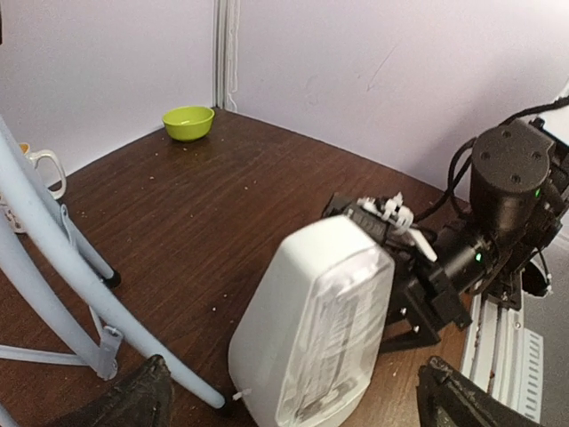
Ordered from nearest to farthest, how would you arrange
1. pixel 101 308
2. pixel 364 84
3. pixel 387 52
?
pixel 101 308
pixel 387 52
pixel 364 84

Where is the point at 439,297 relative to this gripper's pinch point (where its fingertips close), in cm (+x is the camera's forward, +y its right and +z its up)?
(10.2, 10.6, -0.1)

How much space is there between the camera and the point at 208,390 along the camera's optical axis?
191mm

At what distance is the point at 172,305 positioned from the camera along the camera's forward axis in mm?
307

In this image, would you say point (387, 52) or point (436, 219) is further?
point (387, 52)

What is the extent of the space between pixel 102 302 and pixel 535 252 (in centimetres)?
51.0

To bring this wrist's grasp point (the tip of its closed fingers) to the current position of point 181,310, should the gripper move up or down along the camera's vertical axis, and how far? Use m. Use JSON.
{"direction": "down", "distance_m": 0.044}

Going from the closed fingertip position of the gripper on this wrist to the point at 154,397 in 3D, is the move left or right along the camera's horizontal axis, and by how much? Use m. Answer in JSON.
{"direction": "left", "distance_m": 0.046}

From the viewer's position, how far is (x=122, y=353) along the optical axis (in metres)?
0.254

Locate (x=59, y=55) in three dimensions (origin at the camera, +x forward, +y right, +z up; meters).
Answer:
(0.370, -0.423, 0.303)

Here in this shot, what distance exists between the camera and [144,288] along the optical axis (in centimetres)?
31.8

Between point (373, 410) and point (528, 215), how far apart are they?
219 millimetres

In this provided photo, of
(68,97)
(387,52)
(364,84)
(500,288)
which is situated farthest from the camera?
(364,84)

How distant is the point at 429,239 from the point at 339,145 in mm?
511

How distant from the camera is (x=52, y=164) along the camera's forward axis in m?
0.451

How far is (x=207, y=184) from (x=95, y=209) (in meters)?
0.193

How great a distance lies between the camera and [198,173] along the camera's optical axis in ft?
1.660

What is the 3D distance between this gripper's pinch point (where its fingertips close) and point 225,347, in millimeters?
212

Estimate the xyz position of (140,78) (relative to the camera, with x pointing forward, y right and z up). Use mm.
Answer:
(558, -337, 321)

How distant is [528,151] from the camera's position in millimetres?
152

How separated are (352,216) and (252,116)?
2.203 feet

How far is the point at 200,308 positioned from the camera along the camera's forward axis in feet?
1.021

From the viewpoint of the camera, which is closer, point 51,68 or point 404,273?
point 404,273

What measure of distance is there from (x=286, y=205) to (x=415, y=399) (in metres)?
0.326

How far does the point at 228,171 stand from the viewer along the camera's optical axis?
20.45 inches

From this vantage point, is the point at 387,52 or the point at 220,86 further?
the point at 220,86

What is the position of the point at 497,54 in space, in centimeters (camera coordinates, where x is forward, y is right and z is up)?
(40.7, 38.3, 31.3)
